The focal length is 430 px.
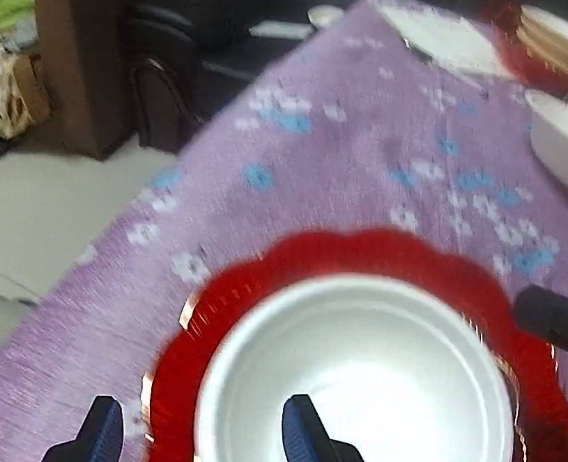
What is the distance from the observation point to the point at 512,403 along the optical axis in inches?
7.15

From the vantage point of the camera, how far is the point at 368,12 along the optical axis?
1.941 ft

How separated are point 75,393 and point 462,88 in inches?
19.26

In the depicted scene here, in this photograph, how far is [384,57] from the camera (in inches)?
18.76

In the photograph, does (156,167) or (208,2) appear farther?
(156,167)

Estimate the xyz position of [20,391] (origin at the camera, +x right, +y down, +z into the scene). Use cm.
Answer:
(-13.5, 8.1, 18.1)

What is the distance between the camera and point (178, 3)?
120.0 cm

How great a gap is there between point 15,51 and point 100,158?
534 mm

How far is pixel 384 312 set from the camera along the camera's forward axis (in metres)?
0.170

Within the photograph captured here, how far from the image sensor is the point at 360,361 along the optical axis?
16.8 cm

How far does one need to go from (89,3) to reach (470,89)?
109.4 cm

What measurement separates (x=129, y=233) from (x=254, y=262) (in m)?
0.102

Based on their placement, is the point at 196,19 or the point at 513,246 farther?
the point at 196,19

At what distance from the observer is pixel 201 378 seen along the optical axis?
0.533 feet

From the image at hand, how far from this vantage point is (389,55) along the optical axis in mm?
485

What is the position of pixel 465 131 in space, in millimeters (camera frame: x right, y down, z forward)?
(184, -102, 396)

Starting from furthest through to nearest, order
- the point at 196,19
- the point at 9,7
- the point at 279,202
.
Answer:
the point at 9,7 → the point at 196,19 → the point at 279,202

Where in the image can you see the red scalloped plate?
(536,395)

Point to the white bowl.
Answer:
[362,423]
